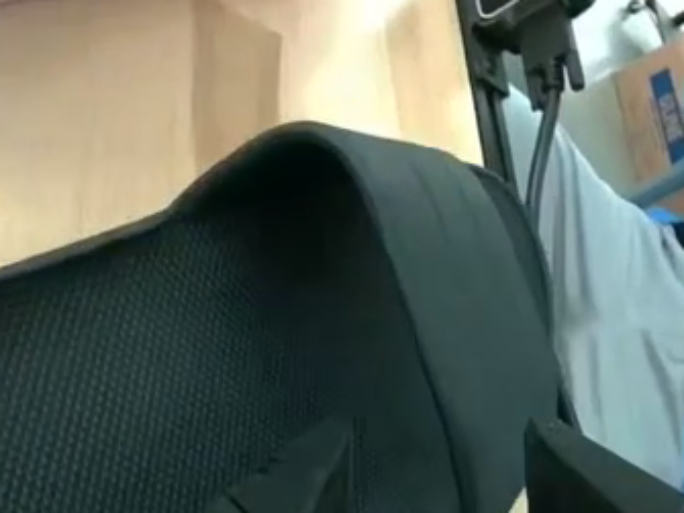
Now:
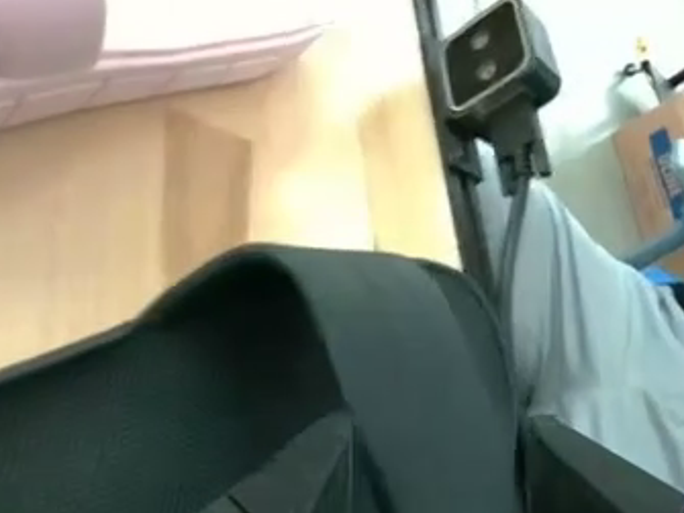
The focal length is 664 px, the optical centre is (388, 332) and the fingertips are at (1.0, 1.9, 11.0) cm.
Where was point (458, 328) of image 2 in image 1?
[506, 234]
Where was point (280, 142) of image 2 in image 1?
[309, 38]
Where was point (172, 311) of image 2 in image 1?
[212, 195]
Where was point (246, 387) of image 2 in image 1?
[287, 282]
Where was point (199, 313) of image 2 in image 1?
[238, 200]
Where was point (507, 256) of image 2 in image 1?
[536, 173]
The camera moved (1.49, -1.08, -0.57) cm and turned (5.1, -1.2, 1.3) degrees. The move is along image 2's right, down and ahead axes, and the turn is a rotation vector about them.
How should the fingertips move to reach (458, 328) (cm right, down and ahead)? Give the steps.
In image 1: (506, 234)
Lens distortion: small
Without the rotation = (506, 234) rotated by (-5.1, 1.2, -1.3) degrees = (518, 291)
Disparity in x = 518 - 458 = 60 px
Pixels from centre = 518 - 388 = 130 px
Depth = (focal length * move right - pixels from centre * move ahead) / disparity = (664 * 1.49 - 130 * (-0.57)) / 60 = (989.36 - (-74.1)) / 60 = 1063.46 / 60 = 17.7 cm
Right of the camera = (x - centre x) * depth / focal length = (458 - 388) * 17.7 / 664 = 1.9 cm
Down from the camera = (y - centre y) * depth / focal length = (328 - 332) * 17.7 / 664 = -0.1 cm
From the fingertips = (right, down, depth) - fingertips = (1.9, -0.1, 17.7) - (1.0, 1.9, 11.0) = (0.9, -2.0, 6.7) cm
Between the fingers? no
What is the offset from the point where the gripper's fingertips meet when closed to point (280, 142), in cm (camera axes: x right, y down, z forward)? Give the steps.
In image 1: (309, 38)
Lens distortion: small
Without the rotation = (309, 38) rotated by (-5.1, 1.2, -1.3) degrees = (320, 108)
Disparity in x = 320 - 280 = 40 px
Pixels from centre = 320 - 388 = -68 px
Depth = (focal length * move right - pixels from centre * move ahead) / disparity = (664 * 1.49 - (-68) * (-0.57)) / 40 = (989.36 - 38.76) / 40 = 950.6 / 40 = 23.8 cm
Right of the camera = (x - centre x) * depth / focal length = (280 - 388) * 23.8 / 664 = -3.9 cm
Down from the camera = (y - centre y) * depth / focal length = (142 - 332) * 23.8 / 664 = -6.8 cm
From the fingertips = (right, down, depth) - fingertips = (-3.9, -6.8, 23.8) - (1.0, 1.9, 11.0) = (-4.9, -8.7, 12.8) cm
Between the fingers? no
